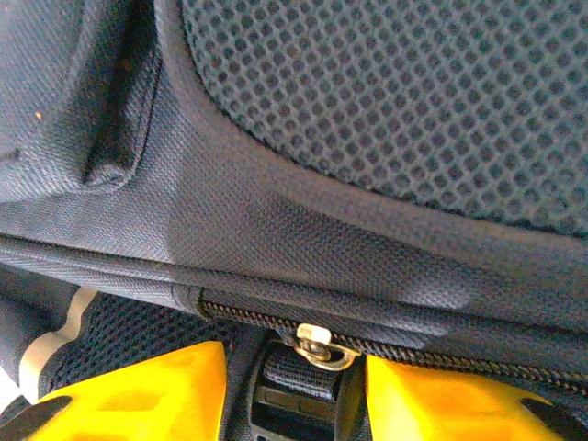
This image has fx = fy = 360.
Operator: What's the range from the camera to the surface at (275,423) in millimeters? No need to be exact.
Robot: 91 mm
Operator: Looking at this photo, what's the depth of the surface at (248,347) in millimeters? No need to be exact.
Robot: 95 mm
Operator: Give me the range from the camera to the surface at (400,30). I need it in millimeters. No need to be exact.
Robot: 62 mm
Operator: What is the distance between the camera and the surface at (192,33) in millimeters? No need to be exact.
Robot: 67 mm
